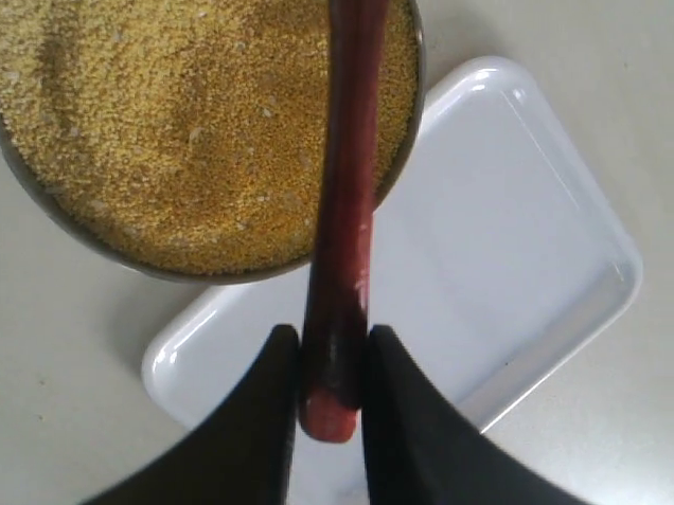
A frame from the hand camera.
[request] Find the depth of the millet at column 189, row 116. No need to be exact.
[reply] 0.20 m
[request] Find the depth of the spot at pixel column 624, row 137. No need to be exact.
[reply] 0.31 m
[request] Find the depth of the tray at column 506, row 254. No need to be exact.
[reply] 0.31 m
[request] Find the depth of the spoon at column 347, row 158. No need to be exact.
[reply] 0.11 m
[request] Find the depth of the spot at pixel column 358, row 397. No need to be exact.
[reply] 0.11 m
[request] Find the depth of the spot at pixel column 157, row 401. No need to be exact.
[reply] 0.29 m
